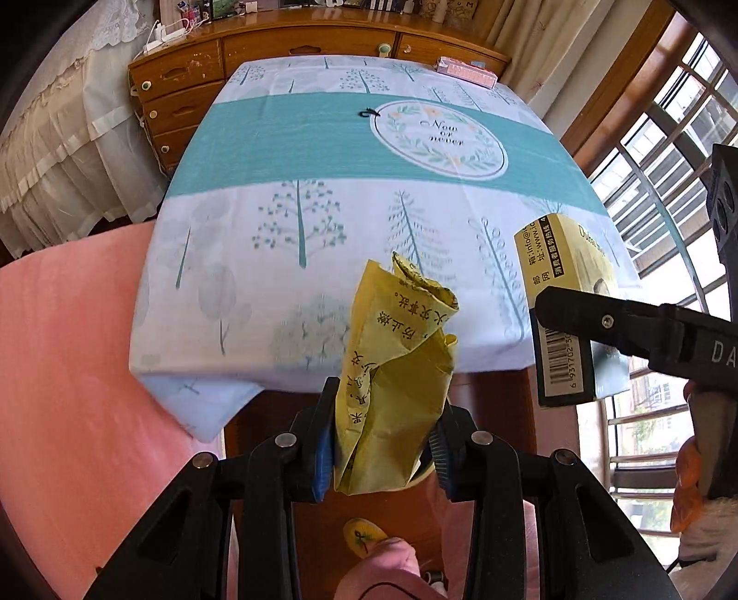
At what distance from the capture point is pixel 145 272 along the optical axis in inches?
7.82

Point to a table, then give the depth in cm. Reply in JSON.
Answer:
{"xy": [484, 339], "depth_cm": 22.9}

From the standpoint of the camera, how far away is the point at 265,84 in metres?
0.34

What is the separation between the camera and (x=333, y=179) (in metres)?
0.27

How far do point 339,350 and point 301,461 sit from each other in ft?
0.45

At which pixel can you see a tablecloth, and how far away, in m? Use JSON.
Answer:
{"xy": [323, 139], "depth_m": 0.292}

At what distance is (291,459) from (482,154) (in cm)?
40.9

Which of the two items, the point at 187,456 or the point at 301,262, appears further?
the point at 187,456

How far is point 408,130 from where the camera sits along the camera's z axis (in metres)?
0.33

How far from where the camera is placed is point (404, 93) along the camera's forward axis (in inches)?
14.70

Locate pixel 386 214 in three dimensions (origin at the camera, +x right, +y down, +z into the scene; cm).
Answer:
(0.5, -9.7, 25.9)

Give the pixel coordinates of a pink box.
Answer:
(465,72)

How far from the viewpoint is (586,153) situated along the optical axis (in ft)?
1.83

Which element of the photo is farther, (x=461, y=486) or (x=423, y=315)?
(x=423, y=315)

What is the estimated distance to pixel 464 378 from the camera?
0.91m

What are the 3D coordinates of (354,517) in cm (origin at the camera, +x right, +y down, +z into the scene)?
(-7.9, 60.3, 70.0)

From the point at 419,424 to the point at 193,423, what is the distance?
31.2cm

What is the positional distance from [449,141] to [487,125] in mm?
125

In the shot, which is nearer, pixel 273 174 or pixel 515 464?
pixel 515 464

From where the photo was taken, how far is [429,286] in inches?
3.52
